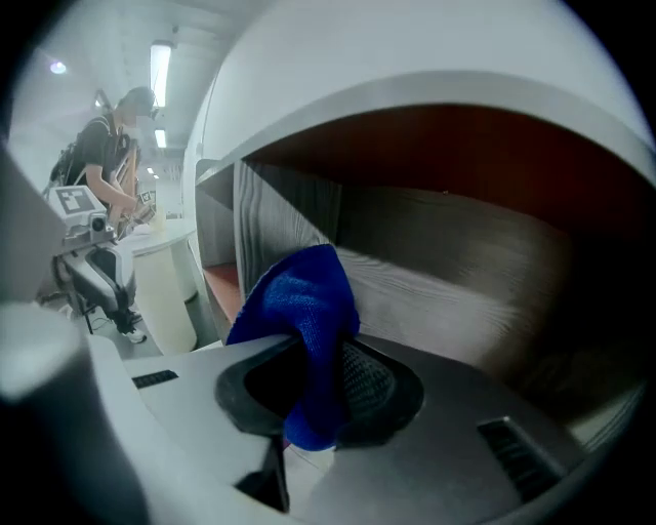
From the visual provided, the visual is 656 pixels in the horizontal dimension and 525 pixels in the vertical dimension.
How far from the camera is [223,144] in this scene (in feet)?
1.637

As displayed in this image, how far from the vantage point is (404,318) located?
0.173 m

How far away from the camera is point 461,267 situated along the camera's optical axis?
125mm

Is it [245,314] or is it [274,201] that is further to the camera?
[274,201]

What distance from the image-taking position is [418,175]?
0.101 meters

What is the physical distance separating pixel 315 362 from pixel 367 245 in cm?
14.2

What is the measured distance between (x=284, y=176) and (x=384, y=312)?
0.631ft

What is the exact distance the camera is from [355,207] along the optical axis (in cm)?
18.9

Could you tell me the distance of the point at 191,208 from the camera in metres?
1.239

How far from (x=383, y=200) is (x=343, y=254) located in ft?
0.291

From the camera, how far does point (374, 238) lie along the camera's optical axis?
0.181 m

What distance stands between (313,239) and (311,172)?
0.238ft

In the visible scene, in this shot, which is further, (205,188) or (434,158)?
(205,188)

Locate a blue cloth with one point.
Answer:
[309,307]

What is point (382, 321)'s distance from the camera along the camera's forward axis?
0.193 m

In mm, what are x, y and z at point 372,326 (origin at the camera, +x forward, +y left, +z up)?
(204, -64, -95)

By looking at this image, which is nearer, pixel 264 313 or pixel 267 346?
pixel 267 346

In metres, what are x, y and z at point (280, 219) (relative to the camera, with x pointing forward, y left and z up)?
(0.137, 0.043, 0.037)
